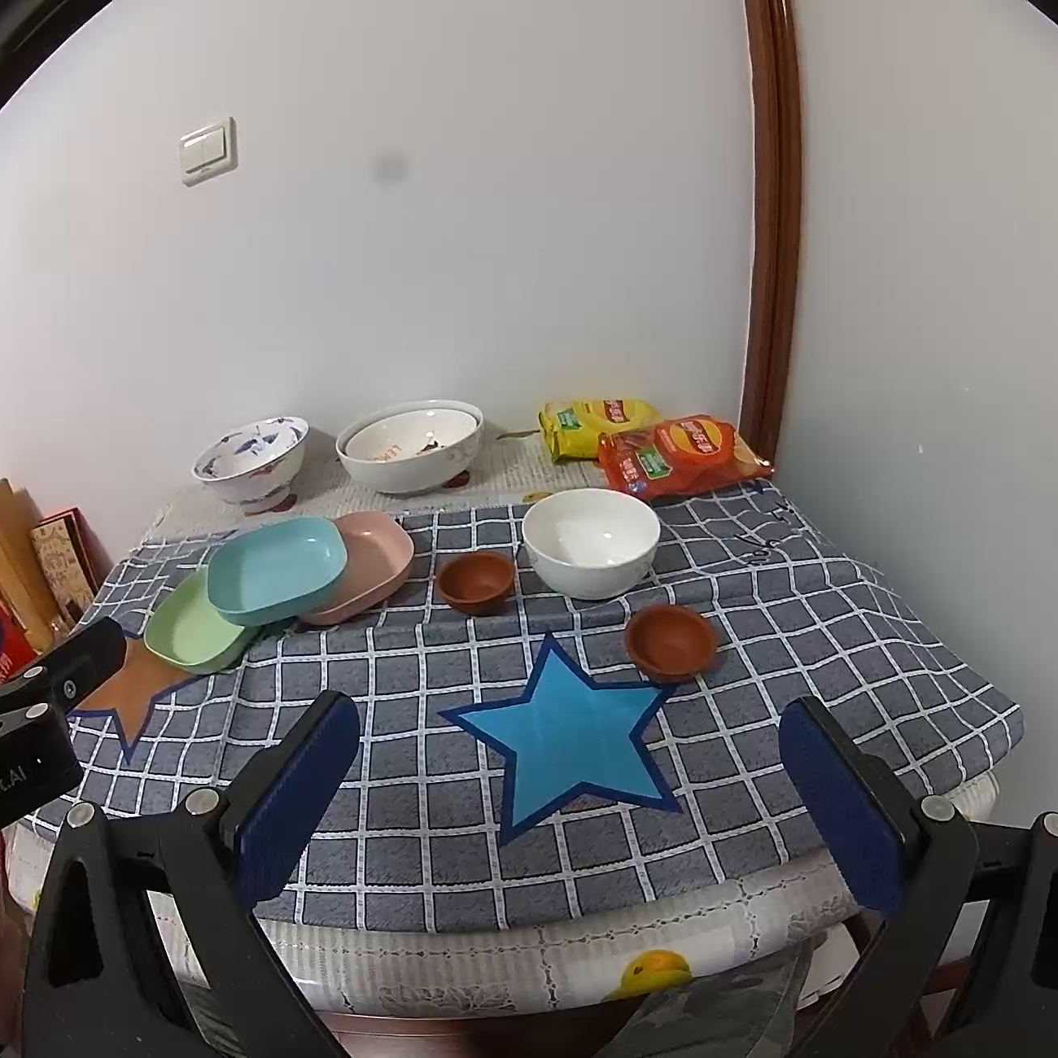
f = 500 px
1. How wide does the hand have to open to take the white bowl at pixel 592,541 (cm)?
The white bowl at pixel 592,541: about 11.8 cm.
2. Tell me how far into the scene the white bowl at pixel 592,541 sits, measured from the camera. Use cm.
48.5 cm.
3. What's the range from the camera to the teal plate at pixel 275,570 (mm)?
I'd say 440 mm.
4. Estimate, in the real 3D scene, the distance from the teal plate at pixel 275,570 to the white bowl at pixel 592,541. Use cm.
approx 31.9 cm
